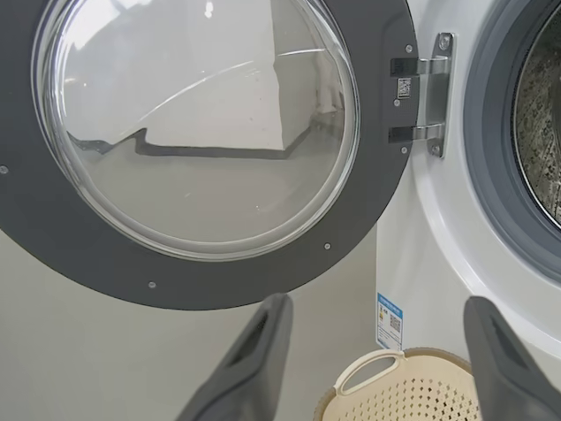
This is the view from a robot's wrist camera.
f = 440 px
For this image, determine the depth of the spot at pixel x=14, y=184. Use m. No need to be exact.
Answer: 0.43 metres
Estimate depth: the spot at pixel x=149, y=2. Use m. No need to be exact.
Answer: 0.38 metres
So how far away from us is the spot at pixel x=438, y=53 in this picture? Use m. No need to be exact.
Answer: 0.47 metres
Could you estimate how far the spot at pixel x=193, y=282 is from the camera? Use m. No need to be exact.
Answer: 0.50 metres
Compare the spot at pixel x=211, y=296 with the spot at pixel x=314, y=128: which one is closer to the camera?
Answer: the spot at pixel x=314, y=128
What's the distance to the spot at pixel x=408, y=125 from the camera position? Use m. No need to be exact.
Answer: 0.48 metres
How much distance lies between the spot at pixel x=408, y=125 and the spot at pixel x=314, y=128, point to point? Use m. No need to be exact.
Answer: 0.12 metres
